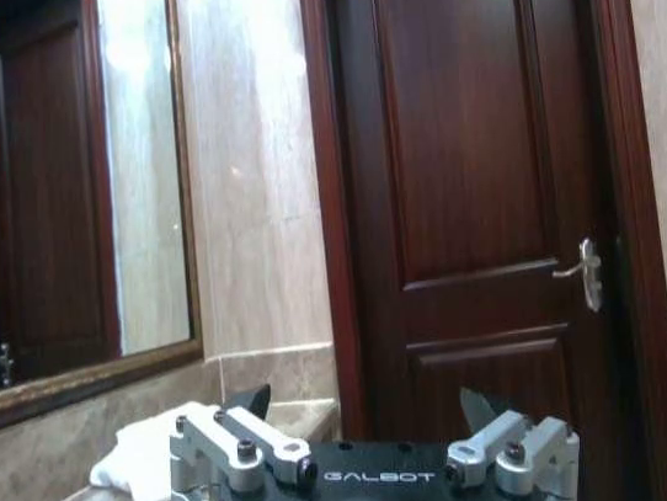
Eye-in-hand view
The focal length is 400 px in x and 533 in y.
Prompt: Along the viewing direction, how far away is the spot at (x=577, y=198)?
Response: The scene depth at the spot at (x=577, y=198) is 107.0 cm.

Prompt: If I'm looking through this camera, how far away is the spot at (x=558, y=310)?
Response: The scene depth at the spot at (x=558, y=310) is 107.7 cm.

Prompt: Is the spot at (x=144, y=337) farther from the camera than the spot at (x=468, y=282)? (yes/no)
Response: Yes.

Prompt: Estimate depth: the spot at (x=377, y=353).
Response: From where the picture was taken, the spot at (x=377, y=353) is about 121.3 cm away.

